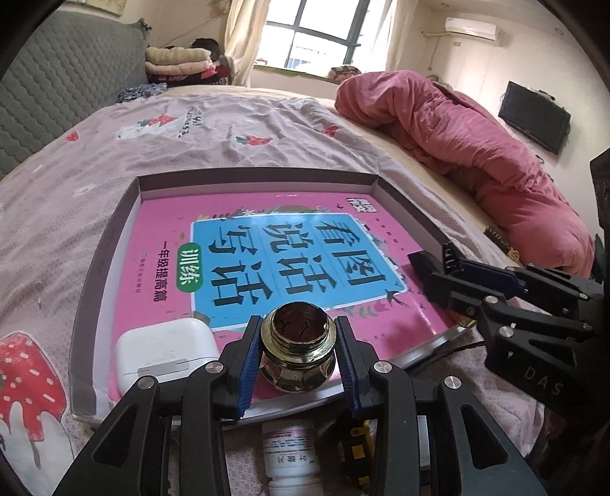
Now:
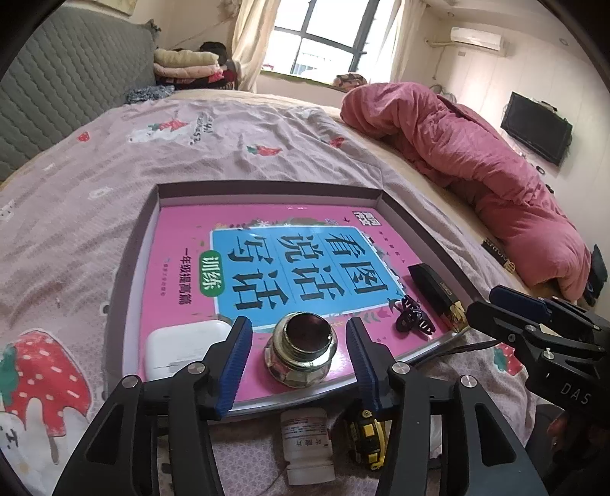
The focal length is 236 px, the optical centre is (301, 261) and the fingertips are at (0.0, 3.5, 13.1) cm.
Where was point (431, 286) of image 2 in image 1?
[434, 275]
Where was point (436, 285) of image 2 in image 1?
[438, 274]
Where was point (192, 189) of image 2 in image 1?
[174, 179]
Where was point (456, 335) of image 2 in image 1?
[463, 331]
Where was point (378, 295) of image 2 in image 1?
[375, 286]
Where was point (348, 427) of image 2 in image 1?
[336, 446]
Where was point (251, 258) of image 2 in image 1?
[233, 249]
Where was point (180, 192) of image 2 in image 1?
[162, 183]
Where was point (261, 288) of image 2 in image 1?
[242, 282]
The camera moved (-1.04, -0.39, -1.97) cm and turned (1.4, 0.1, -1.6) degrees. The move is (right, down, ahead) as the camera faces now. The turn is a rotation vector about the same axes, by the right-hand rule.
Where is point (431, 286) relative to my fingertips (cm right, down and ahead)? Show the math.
In image 1: (434, 275)
Lens distortion: too large to triangulate
Estimated depth ≈ 20.1 cm
Right of the camera ≈ 12.5 cm
Down from the camera ≈ 2.3 cm
From the fingertips = (right, down, depth) - fingertips = (12.5, 2.3, 20.1) - (0.0, 3.5, 13.1) = (12.5, -1.2, 7.0) cm
Is that point where the fingertips would close? no
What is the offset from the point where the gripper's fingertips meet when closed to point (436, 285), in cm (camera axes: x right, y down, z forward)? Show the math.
In image 1: (438, 274)
Lens distortion: too large to triangulate
Estimated depth ≈ 19.7 cm
Right of the camera ≈ 12.8 cm
Down from the camera ≈ 2.2 cm
From the fingertips = (right, down, depth) - fingertips = (12.8, 2.2, 19.7) - (0.0, 3.5, 13.1) = (12.8, -1.3, 6.6) cm
Is that point where the fingertips would close? no
